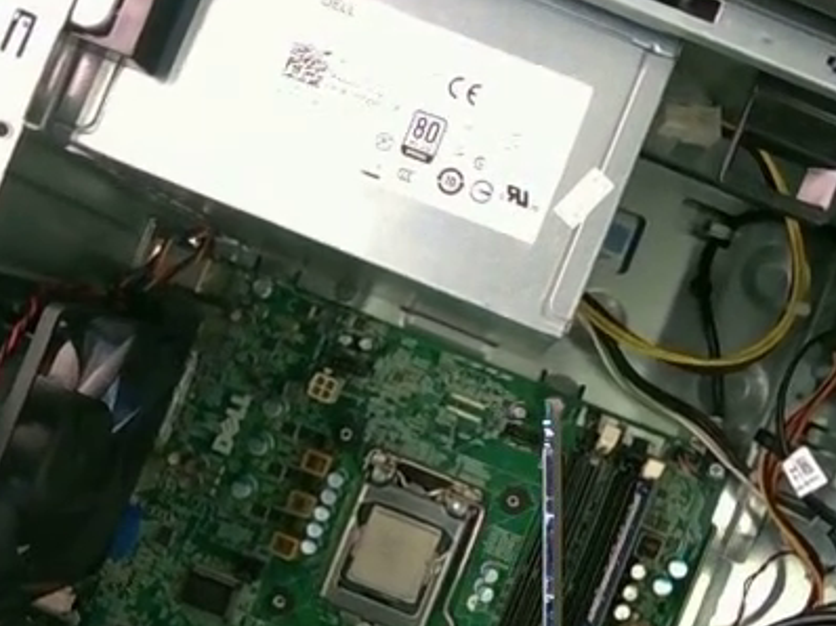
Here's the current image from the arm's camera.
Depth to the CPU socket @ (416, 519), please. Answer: 34.1 centimeters, roughly.
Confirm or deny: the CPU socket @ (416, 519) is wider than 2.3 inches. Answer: no
